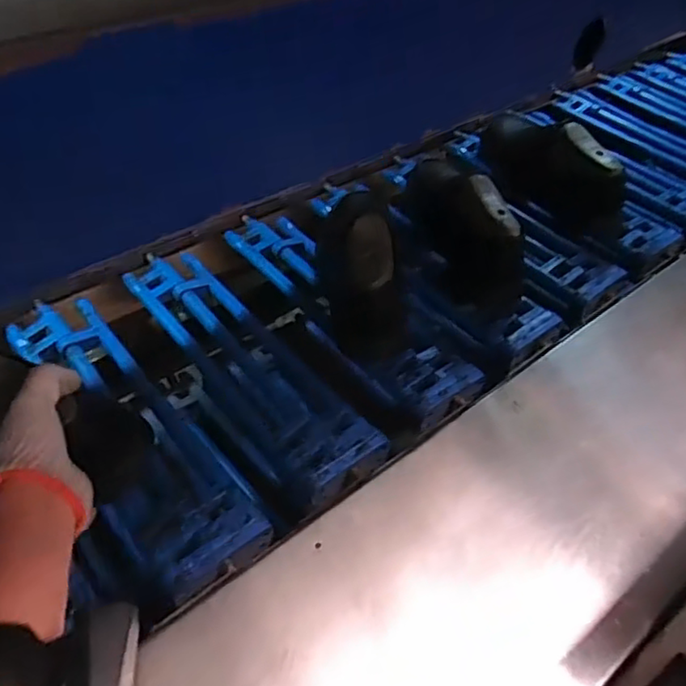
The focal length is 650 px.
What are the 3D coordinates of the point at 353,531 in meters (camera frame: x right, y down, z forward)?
(0.009, 0.153, 0.525)

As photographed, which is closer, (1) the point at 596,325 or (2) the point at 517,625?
(2) the point at 517,625

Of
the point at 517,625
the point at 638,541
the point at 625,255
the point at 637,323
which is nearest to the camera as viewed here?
the point at 517,625

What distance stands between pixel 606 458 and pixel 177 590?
1.302 ft

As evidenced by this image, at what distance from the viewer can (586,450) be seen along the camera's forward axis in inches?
23.92

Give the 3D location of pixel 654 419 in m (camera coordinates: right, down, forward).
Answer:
(0.309, 0.076, 0.635)

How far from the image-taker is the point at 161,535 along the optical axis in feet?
1.805

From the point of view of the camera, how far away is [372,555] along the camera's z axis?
51.3cm

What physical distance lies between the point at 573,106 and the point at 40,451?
3.727 ft

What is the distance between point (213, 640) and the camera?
0.511m

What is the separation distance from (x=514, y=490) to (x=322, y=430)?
0.187 m

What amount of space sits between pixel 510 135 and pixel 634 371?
47.8 centimetres

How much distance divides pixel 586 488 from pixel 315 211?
0.556m

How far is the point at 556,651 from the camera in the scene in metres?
0.477

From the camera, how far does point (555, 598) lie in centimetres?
50.3

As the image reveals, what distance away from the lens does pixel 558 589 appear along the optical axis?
50.8cm

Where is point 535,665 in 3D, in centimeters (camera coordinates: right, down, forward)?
(14.0, 23.4, 47.0)

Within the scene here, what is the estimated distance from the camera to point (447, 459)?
587 mm

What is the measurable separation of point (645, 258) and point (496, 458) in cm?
43.8

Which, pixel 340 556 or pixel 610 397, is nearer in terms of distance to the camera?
pixel 340 556

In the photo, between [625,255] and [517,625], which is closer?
[517,625]

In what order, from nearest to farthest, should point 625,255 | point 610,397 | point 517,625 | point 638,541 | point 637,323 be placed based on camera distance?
point 517,625
point 638,541
point 610,397
point 637,323
point 625,255

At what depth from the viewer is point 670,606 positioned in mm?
512
